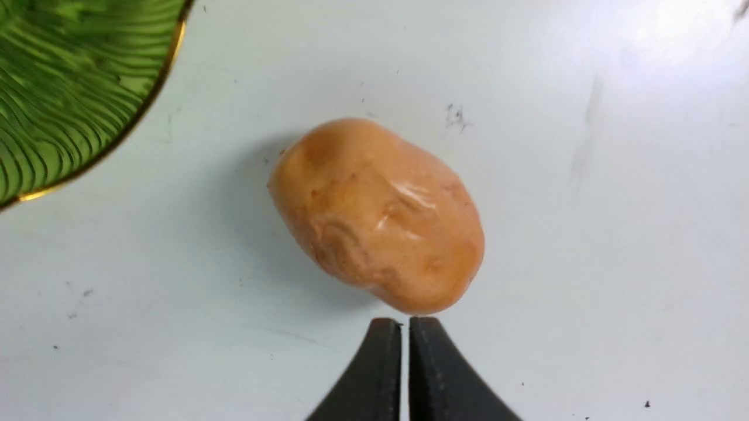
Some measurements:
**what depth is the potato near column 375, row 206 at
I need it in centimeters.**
20.7 cm.

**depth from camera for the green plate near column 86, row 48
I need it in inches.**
9.4 in.

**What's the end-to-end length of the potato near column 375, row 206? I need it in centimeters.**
9.9 cm.

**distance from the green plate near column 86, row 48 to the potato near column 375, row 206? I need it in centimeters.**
15.1 cm.

